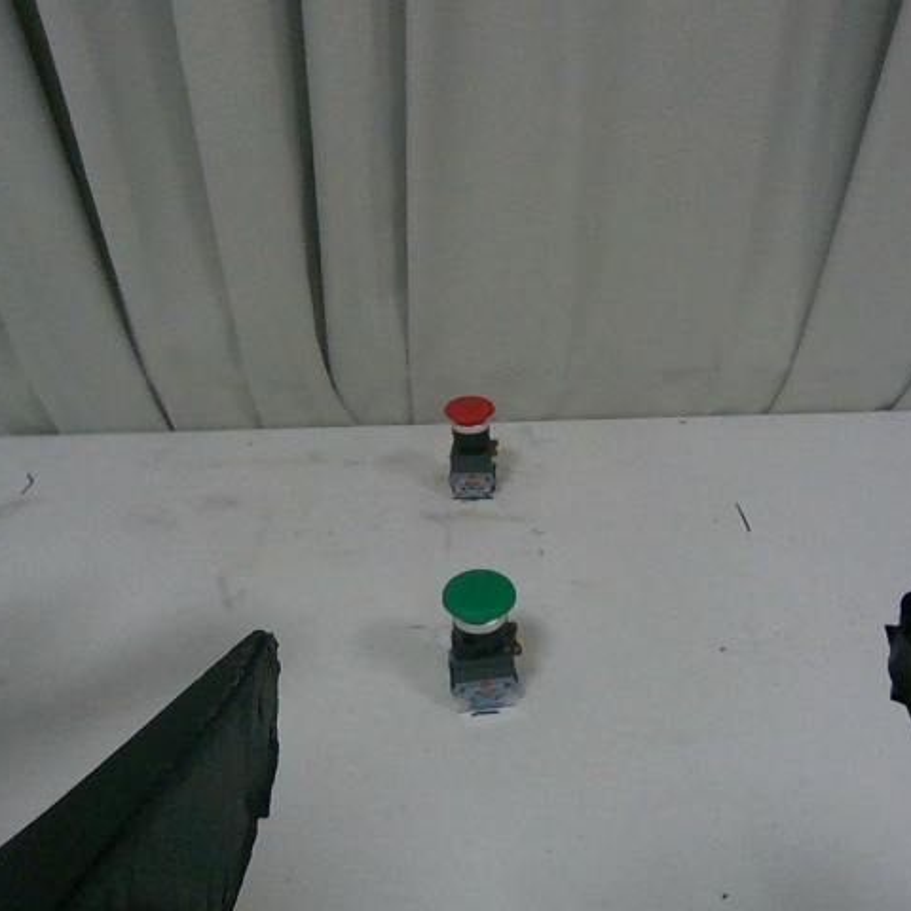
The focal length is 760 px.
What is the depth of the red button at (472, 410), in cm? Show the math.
True size ≈ 3.7 cm
Opposite edges: (445, 410), (494, 410)
Size in the image = 494 - 445 = 49 px
Distance from the camera = focal length * true size / size in the image = 760 * 3.7 / 49 = 57.4 cm
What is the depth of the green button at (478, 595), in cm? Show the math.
True size ≈ 3.6 cm
Opposite edges: (447, 606), (512, 585)
Size in the image = sqrt((512 - 447)^2 + (606 - 585)^2) = 68 px
Distance from the camera = focal length * true size / size in the image = 760 * 3.6 / 68 = 40.2 cm
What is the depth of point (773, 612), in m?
0.48
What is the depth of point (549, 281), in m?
0.62
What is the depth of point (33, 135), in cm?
55.4
